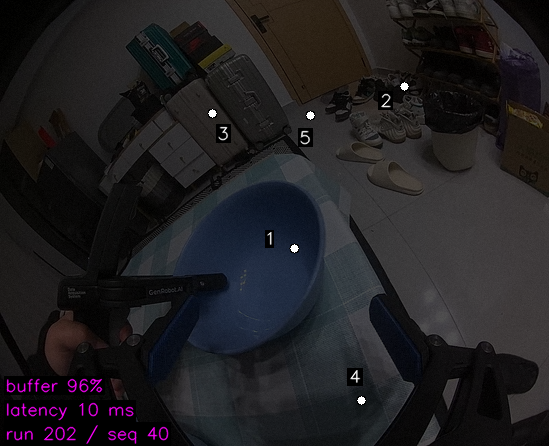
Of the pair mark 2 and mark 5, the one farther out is mark 5.
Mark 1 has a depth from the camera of 23 cm.
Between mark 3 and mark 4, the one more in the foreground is mark 4.
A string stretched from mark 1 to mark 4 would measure 17 cm.
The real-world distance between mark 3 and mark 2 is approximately 141 cm.
